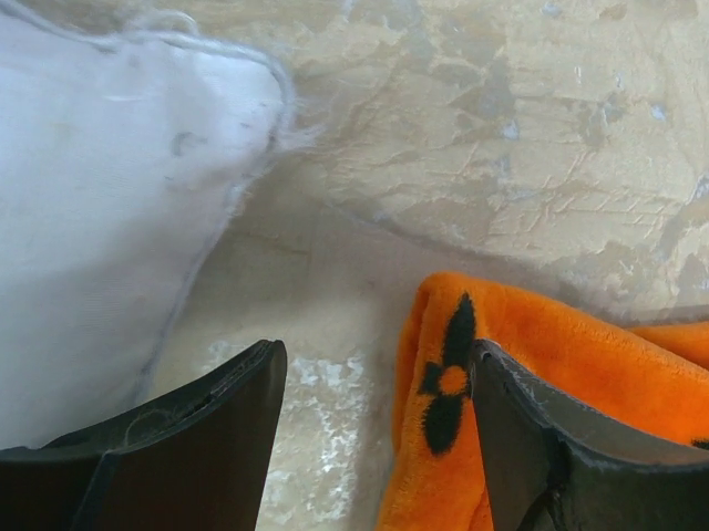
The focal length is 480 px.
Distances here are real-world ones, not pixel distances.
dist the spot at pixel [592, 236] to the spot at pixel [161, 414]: 191 mm.
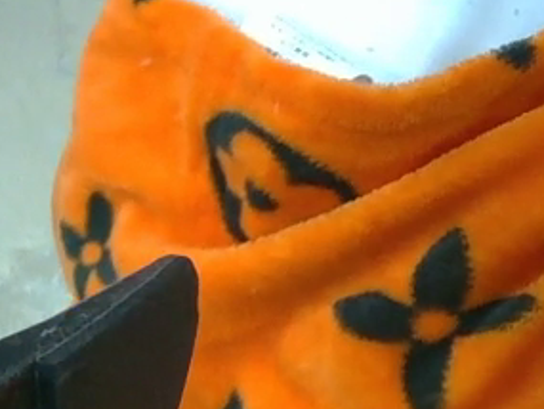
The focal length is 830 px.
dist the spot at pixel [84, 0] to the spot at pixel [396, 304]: 387 mm.
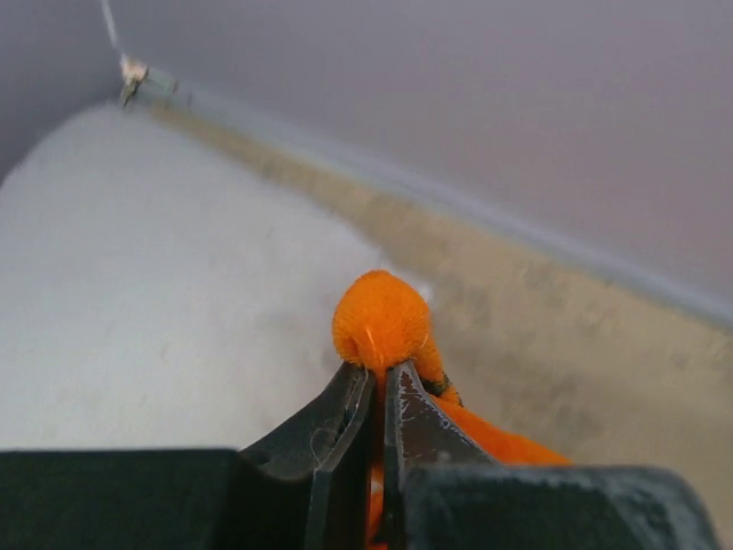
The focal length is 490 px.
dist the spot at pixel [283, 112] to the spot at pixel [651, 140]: 398 mm.
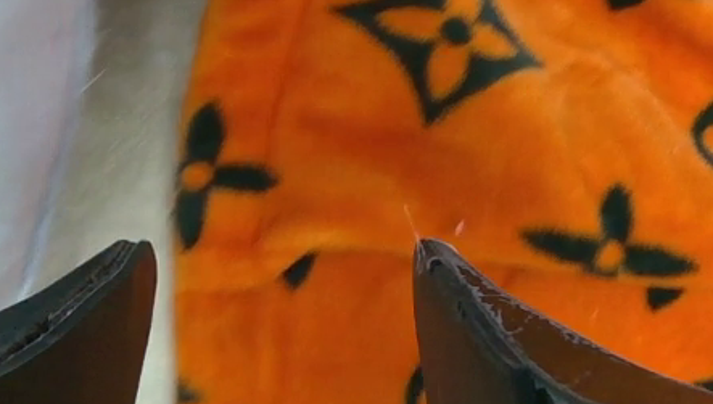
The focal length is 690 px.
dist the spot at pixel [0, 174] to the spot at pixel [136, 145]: 112 mm.
